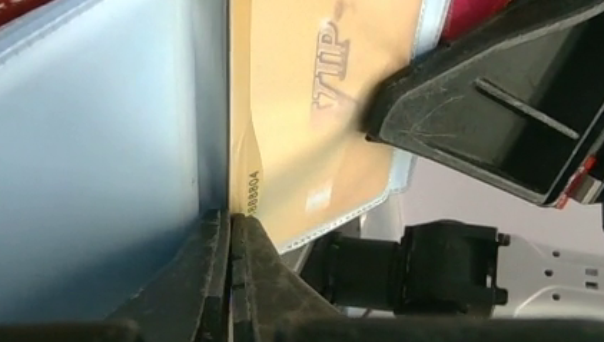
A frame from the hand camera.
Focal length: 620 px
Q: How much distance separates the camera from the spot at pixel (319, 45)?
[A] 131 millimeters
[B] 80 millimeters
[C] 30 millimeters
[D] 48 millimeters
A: A
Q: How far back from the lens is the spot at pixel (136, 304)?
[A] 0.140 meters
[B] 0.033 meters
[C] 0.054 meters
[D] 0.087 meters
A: D
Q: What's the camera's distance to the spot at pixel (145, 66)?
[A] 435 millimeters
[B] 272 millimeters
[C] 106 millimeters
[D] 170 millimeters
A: C
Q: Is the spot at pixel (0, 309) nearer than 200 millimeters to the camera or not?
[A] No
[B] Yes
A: B
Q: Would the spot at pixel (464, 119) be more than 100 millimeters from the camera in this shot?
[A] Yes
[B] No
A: A
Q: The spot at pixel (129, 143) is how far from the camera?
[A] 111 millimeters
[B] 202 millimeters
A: A
